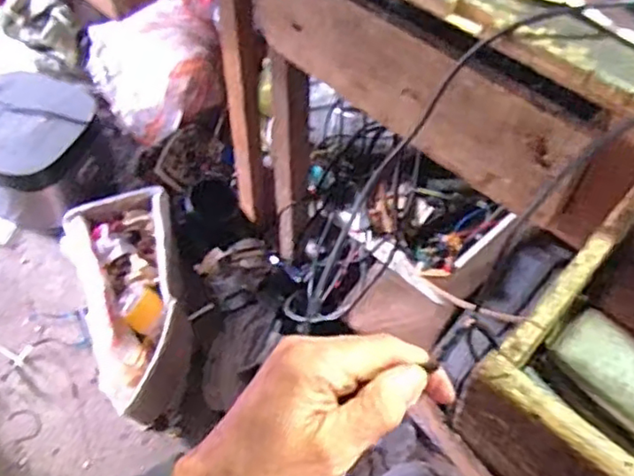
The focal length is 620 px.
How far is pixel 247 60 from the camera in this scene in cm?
91.8

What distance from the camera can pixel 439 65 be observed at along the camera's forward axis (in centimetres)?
55.8

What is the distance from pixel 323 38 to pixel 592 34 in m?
0.299

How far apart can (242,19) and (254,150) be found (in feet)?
0.913

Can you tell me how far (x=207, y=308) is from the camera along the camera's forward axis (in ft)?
3.829

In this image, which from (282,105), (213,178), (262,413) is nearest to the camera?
(262,413)

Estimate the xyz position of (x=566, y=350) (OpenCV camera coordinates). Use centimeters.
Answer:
(18.1, 7.9, 47.7)

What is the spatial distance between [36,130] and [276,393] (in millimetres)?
1029

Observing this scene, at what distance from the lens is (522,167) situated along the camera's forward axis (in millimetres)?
570

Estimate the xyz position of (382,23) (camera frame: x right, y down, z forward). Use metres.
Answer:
(0.064, -0.211, 0.587)

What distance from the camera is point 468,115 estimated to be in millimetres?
566

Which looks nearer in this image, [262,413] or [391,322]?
[262,413]

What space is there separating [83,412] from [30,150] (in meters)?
0.499

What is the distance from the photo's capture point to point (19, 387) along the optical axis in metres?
1.108

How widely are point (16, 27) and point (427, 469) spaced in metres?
1.201

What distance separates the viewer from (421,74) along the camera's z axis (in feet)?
1.887

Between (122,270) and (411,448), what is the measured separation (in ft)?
1.870

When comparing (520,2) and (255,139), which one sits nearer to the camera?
(520,2)

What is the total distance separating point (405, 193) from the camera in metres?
0.974

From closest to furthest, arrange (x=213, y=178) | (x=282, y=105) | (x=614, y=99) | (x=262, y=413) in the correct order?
(x=262, y=413) < (x=614, y=99) < (x=282, y=105) < (x=213, y=178)

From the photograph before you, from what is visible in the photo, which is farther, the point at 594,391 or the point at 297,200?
the point at 297,200

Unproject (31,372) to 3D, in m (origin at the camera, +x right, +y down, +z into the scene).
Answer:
(-0.515, 0.237, 1.128)

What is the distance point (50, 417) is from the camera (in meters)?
1.079
